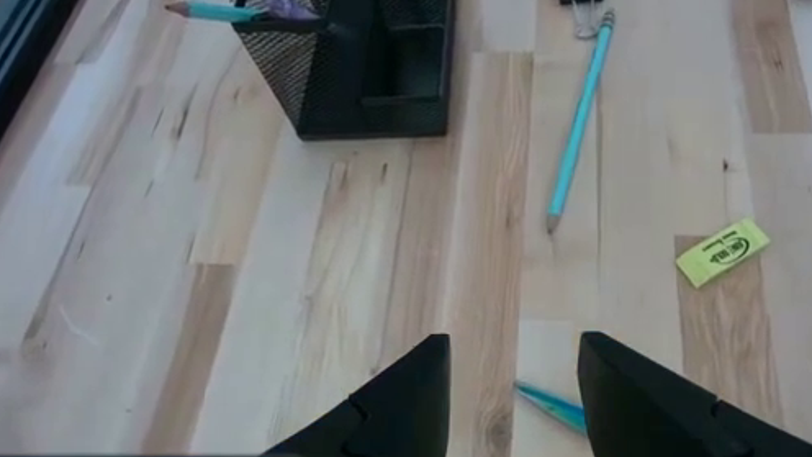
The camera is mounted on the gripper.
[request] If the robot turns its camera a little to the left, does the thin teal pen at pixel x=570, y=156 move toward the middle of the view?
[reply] No
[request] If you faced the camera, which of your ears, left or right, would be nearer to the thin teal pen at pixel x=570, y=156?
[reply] Left
